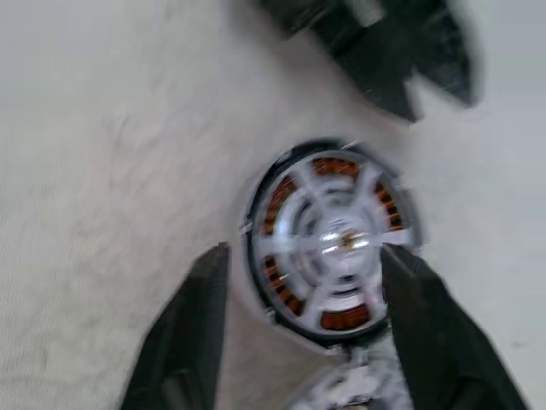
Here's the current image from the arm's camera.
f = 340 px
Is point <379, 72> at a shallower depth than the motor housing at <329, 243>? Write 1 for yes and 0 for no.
0

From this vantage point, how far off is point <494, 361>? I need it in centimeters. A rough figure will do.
It's roughly 6 cm from the lens.

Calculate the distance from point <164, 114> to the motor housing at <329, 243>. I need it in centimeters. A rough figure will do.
Roughly 10 cm in a straight line.

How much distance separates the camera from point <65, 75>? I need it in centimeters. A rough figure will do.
14 cm.

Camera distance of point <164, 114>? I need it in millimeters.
Looks like 159 mm.

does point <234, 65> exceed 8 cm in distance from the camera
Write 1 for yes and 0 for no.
1

